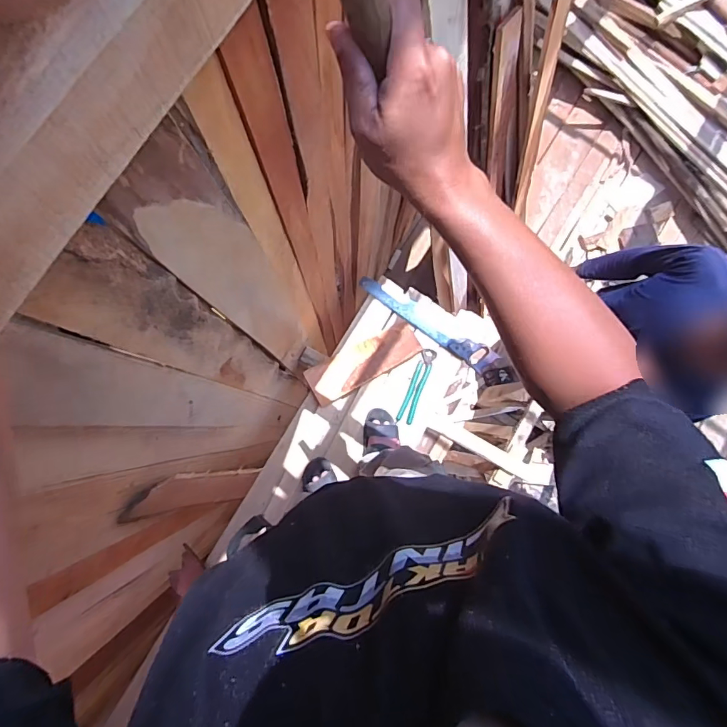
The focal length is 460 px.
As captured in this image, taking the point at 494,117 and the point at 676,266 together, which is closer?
the point at 676,266

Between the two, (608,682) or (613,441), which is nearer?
(608,682)

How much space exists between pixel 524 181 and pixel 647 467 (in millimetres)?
1408

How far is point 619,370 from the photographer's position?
32.7 centimetres

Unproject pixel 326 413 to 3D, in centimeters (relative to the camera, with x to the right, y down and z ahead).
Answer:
(-11.3, 15.4, 142.1)

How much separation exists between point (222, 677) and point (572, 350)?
0.962ft

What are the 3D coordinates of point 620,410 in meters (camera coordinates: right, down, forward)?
(0.171, 0.031, 0.306)

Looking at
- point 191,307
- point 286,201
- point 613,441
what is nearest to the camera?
point 613,441

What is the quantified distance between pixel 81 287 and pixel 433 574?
374 mm

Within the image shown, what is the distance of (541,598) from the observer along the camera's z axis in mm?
228

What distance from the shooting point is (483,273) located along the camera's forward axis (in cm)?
33.7

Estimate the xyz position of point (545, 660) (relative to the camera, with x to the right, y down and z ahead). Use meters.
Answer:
(0.074, 0.120, 0.187)

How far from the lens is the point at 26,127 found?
258mm

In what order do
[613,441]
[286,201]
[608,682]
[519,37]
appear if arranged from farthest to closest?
[519,37] > [286,201] > [613,441] > [608,682]

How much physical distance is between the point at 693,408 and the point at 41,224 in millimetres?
1259

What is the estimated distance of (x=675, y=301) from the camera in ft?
3.351

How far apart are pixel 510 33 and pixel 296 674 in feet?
4.051

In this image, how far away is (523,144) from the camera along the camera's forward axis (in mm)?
1357

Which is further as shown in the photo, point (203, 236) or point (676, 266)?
point (676, 266)

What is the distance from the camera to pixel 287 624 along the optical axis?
253 mm

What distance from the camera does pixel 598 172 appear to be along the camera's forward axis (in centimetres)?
242.8

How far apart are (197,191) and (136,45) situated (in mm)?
198

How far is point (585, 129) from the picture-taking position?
2405 mm
